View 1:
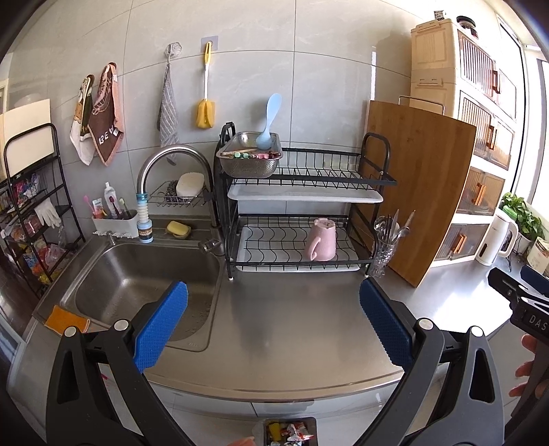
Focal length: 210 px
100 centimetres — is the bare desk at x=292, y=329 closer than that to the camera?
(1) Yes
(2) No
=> (1) Yes
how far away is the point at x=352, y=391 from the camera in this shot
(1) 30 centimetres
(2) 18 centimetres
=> (1) 30 centimetres
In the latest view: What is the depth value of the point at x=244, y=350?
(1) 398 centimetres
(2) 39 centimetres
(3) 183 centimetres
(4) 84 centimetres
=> (2) 39 centimetres
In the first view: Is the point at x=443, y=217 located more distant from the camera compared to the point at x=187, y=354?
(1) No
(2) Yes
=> (2) Yes
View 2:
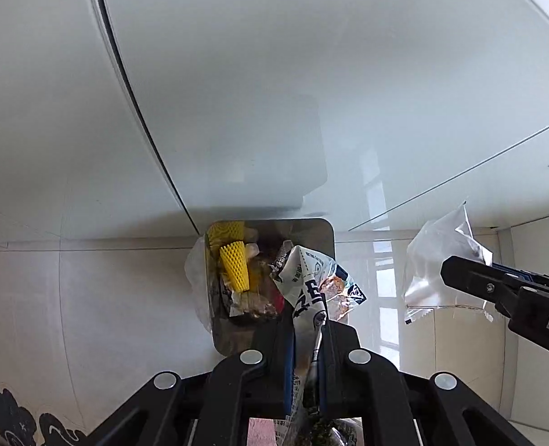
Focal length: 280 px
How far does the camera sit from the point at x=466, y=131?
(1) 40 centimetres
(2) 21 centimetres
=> (2) 21 centimetres
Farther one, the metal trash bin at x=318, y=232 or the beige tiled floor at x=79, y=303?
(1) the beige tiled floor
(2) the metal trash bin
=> (1) the beige tiled floor
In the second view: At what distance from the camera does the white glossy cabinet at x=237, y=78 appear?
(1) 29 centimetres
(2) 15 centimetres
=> (2) 15 centimetres
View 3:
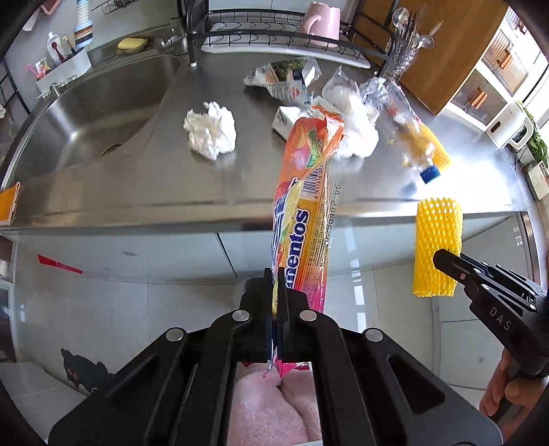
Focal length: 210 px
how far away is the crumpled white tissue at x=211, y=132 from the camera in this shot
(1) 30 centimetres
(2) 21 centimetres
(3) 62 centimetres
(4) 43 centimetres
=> (2) 21 centimetres
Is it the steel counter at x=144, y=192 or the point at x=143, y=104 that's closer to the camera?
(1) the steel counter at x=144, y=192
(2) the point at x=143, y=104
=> (1) the steel counter at x=144, y=192
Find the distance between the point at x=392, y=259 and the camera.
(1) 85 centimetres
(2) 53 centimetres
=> (1) 85 centimetres
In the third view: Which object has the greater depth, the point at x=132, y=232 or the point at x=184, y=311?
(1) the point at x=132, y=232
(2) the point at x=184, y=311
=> (2) the point at x=184, y=311
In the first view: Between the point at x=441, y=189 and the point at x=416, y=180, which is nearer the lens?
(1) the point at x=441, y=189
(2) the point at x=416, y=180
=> (1) the point at x=441, y=189
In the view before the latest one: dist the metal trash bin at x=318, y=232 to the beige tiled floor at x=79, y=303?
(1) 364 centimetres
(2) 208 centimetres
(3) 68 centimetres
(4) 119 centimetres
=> (3) 68 centimetres
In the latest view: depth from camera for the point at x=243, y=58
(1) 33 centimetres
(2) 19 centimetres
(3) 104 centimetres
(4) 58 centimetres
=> (1) 33 centimetres
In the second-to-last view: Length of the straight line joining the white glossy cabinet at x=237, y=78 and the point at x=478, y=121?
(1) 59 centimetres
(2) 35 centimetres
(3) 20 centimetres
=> (3) 20 centimetres
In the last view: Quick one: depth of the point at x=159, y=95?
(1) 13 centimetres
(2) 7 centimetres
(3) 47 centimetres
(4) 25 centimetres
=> (3) 47 centimetres
